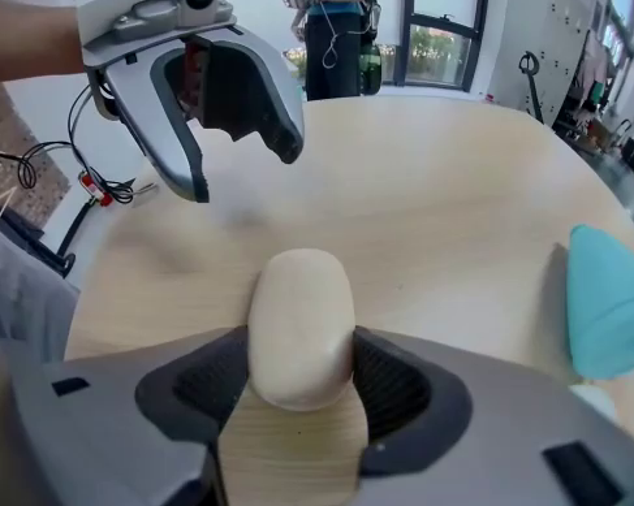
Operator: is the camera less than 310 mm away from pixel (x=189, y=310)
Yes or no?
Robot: Yes.
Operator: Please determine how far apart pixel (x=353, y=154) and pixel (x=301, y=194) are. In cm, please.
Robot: Approximately 9.3 cm.
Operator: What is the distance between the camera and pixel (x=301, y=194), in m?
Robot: That's 0.192 m.
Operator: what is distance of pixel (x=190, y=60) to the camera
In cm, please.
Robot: Looks like 9.1 cm.
